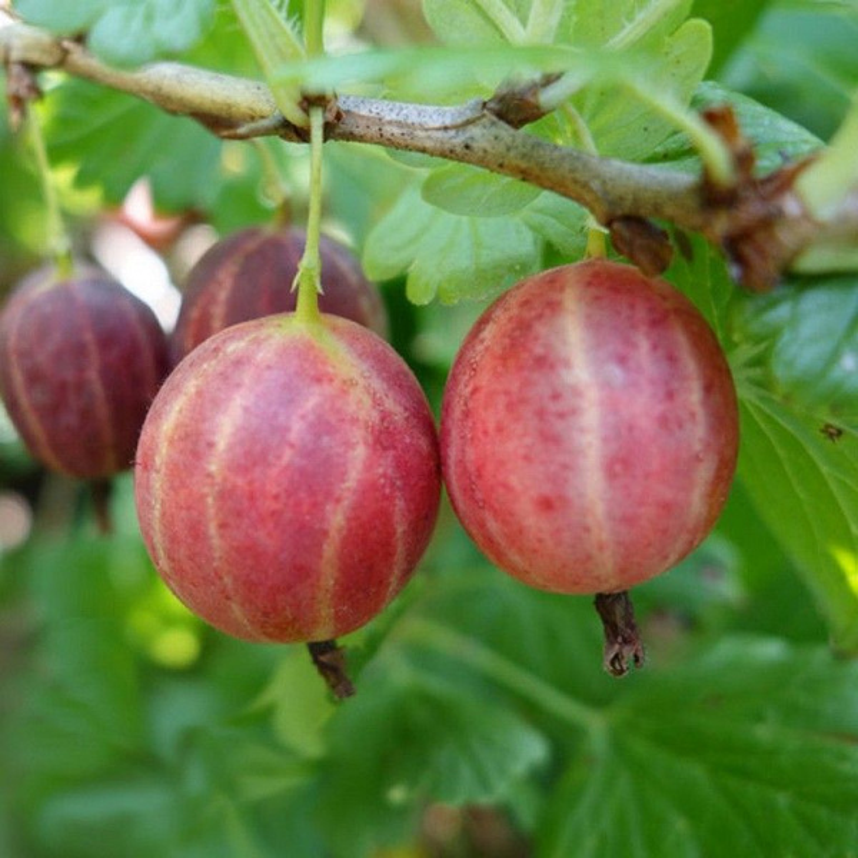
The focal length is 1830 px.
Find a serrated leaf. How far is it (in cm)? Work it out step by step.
Location: (448, 252)
Endpoints: (366, 243), (536, 260)
Size in pixels = √((536 − 366)² + (260 − 243)²) = 171 px
Physical size ≈ 1.4 cm
Distance = focal length × physical size ÷ size in pixels = 1830 × 1.4 ÷ 171 = 15.0 cm
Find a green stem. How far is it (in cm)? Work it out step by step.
Location: (315, 230)
Endpoints: (306, 322), (321, 107)
Size in pixels = √((321 − 306)² + (322 − 107)²) = 216 px
Physical size ≈ 1.5 cm
Distance = focal length × physical size ÷ size in pixels = 1830 × 1.5 ÷ 216 = 12.7 cm
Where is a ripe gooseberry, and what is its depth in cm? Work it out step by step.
Location: (589, 429)
Endpoints: (572, 592), (607, 263)
Size in pixels = √((607 − 572)² + (592 − 263)²) = 331 px
Physical size ≈ 2.1 cm
Distance = focal length × physical size ÷ size in pixels = 1830 × 2.1 ÷ 331 = 11.6 cm
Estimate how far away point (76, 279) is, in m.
0.163
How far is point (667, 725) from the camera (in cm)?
17.8
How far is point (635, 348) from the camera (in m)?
0.118
